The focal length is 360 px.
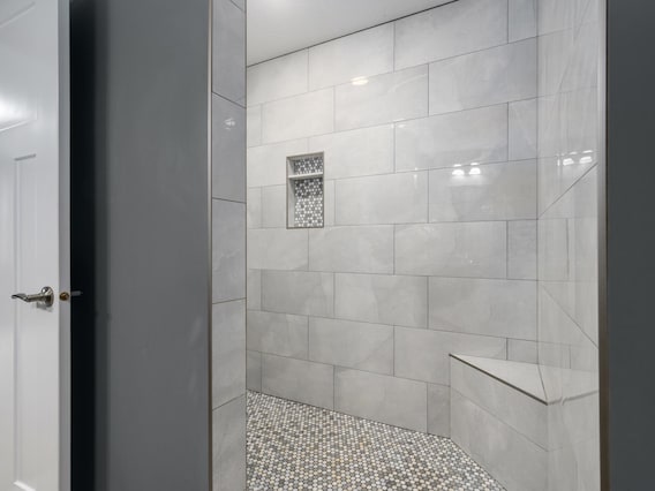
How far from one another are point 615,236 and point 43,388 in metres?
1.82

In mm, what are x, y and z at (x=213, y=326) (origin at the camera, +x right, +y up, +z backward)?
(-368, -265, -1173)

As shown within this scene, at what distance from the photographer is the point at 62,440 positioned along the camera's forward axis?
130cm

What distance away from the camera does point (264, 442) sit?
220 cm

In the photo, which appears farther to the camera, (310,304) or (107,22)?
(310,304)

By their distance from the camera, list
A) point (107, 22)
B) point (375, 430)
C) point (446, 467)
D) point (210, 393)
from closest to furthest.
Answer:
point (210, 393), point (107, 22), point (446, 467), point (375, 430)

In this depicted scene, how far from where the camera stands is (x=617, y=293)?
0.66 m

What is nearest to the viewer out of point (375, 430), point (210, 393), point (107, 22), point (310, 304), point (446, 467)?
point (210, 393)

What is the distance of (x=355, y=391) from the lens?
253 centimetres

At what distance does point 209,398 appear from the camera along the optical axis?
1.16 metres

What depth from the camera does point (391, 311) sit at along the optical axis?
241cm

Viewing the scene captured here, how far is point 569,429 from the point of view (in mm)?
1072

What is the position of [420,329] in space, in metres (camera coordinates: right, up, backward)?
(0.61, -0.55, -2.31)

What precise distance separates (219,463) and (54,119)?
1325mm

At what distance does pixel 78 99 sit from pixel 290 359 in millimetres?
2138

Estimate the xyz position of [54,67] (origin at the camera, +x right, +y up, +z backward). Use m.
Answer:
(-0.97, 0.64, -1.31)

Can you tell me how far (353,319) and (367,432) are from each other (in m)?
0.73

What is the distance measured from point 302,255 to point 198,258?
1606mm

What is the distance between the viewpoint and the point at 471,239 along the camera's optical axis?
2146 mm

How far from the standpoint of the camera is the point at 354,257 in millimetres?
2555

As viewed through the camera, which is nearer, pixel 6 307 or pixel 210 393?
pixel 210 393

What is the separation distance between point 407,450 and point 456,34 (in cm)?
255

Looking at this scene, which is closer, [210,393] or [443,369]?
[210,393]
